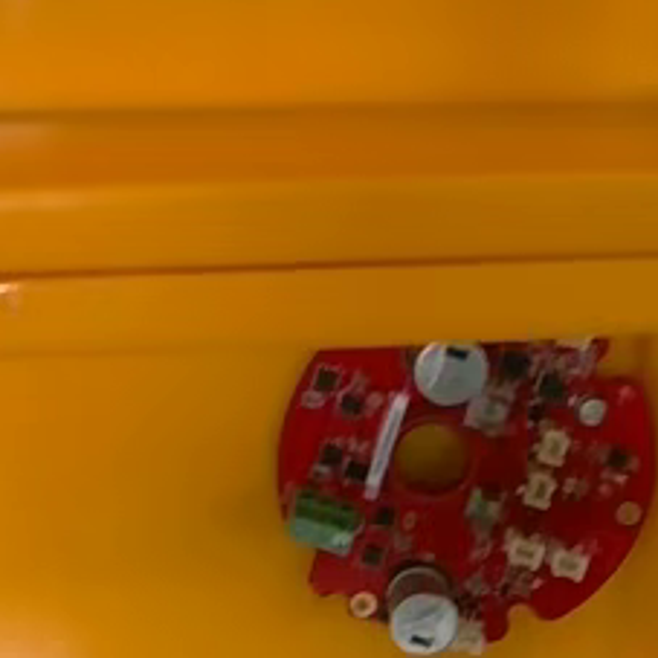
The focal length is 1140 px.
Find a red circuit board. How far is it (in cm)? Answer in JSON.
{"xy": [552, 473], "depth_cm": 27.6}
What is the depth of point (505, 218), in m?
0.207
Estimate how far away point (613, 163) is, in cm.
21.2
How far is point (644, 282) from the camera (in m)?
0.211
